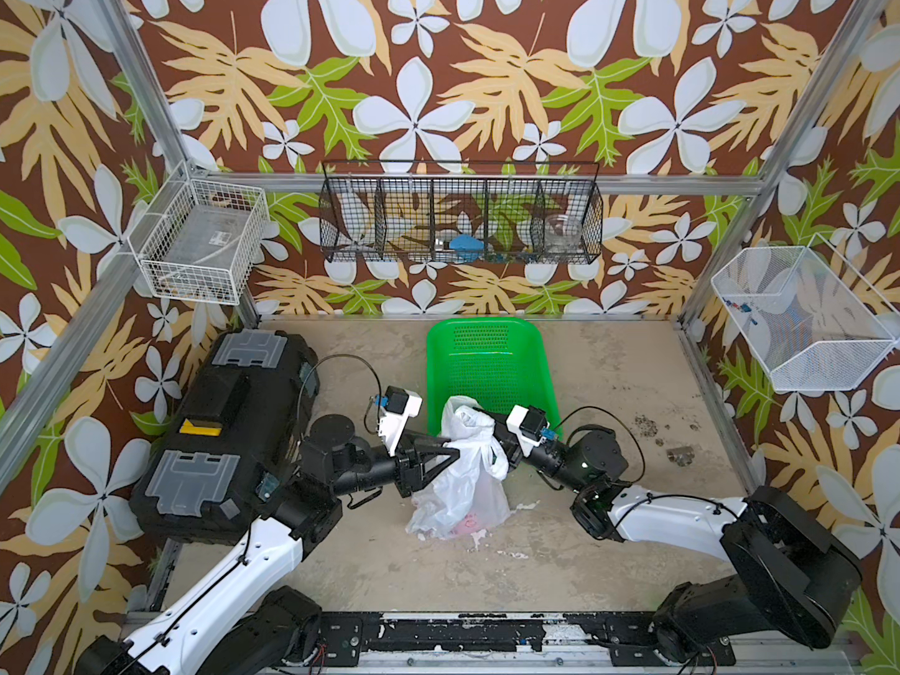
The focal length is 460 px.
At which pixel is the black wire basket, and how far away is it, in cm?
(417, 212), 99.8 cm
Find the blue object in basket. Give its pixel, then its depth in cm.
(464, 246), 96.4 cm
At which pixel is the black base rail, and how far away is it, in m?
(339, 639), 0.756 m
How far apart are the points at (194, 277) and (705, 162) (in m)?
1.012
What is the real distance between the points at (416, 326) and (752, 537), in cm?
89.7
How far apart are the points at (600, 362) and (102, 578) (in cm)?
107.7
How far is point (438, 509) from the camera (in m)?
0.708
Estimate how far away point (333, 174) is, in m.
0.941
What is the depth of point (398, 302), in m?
1.234
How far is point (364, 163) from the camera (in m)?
0.937
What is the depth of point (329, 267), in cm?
114.8
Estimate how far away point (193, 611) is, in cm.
45.2
